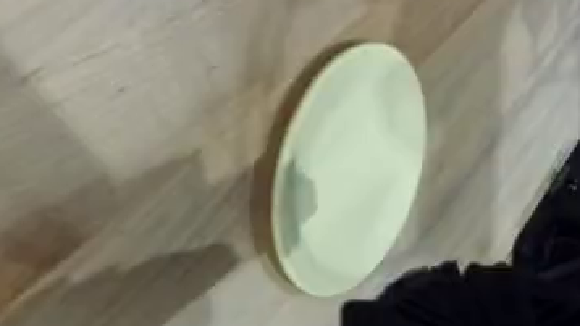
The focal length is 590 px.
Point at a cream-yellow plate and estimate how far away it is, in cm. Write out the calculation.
Location: (351, 157)
Edge pixels: (317, 296), (380, 44)
Size in the image = sqrt((380 - 317)^2 + (296 - 44)^2) = 260 px
True size: about 11.5 cm
Distance = focal length * true size / size in the image = 590 * 11.5 / 260 = 26.1 cm
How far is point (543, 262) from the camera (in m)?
0.545
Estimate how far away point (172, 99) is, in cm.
18.1
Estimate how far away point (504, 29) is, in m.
0.371
